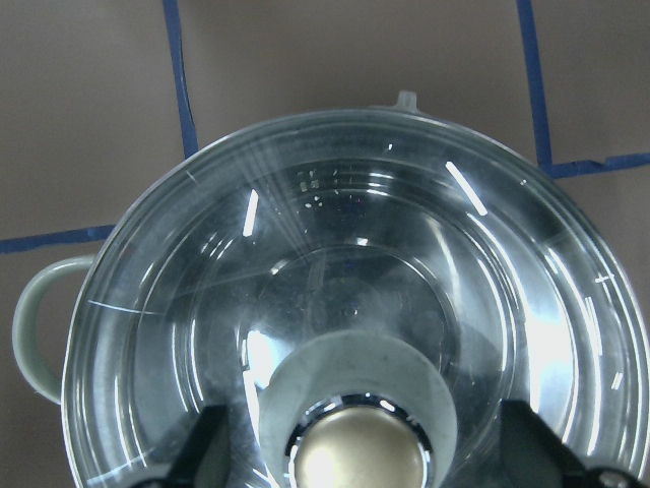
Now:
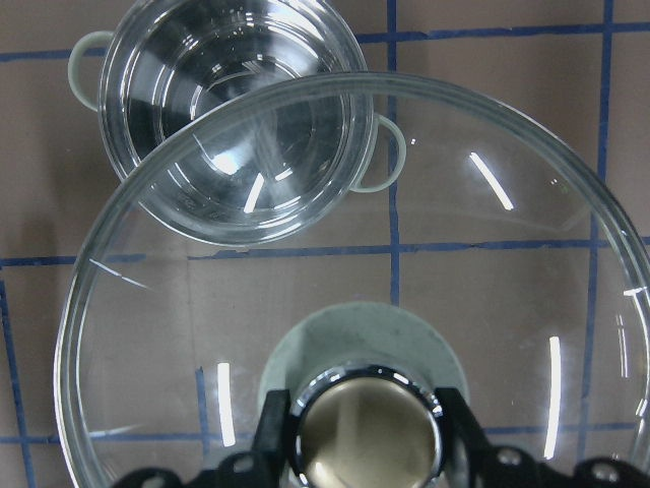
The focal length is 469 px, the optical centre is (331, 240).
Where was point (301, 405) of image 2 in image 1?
moved
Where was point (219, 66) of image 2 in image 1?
[283, 261]
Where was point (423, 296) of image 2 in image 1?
out of view
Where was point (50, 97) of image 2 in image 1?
[6, 314]
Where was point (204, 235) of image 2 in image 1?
out of view
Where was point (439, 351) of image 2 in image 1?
moved
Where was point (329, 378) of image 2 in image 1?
moved
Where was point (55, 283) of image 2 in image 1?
out of view
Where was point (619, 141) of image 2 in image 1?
out of view
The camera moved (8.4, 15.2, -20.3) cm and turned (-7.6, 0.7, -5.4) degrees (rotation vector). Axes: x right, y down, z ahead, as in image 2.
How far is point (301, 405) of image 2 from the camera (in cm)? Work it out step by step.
Match in image 1: it moved, so can't triangulate
Depth ≈ 14.2 cm
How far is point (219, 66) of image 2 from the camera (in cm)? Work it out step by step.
Match in image 1: (283, 261)
Lens distortion: small
Without the rotation = (283, 261) rotated by (7.6, -0.7, 5.4) degrees = (278, 194)
Parallax in y = 194 - 66 = 128 px
Pixels from centre = 194 - 240 = -46 px
Depth = (focal length × move down - pixels from centre × move ahead) / parallax = (469 × 15.2 - (-46) × (-20.3)) / 128 = (7128.8 - 933.8) / 128 = 6195 / 128 = 48.4 cm
